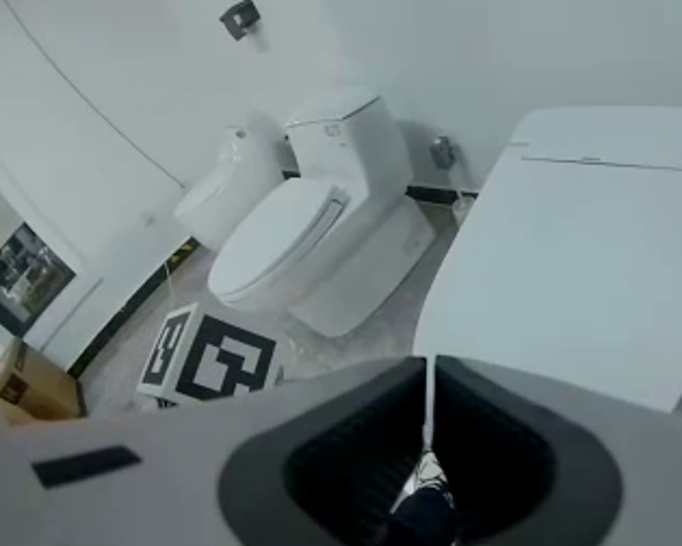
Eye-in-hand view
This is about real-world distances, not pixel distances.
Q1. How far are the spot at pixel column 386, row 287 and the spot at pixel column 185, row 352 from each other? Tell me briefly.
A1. Approximately 98.5 cm.

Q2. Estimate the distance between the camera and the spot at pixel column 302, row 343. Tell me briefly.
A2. It's 126.5 cm away.

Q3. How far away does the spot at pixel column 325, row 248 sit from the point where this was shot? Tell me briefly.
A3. Approximately 93.4 cm.

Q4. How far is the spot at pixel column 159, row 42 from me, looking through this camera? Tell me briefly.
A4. Approximately 187.0 cm.

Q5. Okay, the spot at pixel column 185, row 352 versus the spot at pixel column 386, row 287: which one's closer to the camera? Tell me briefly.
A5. The spot at pixel column 185, row 352 is nearer.

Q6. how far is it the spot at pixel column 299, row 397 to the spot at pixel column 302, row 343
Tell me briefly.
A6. I get 120.3 cm.

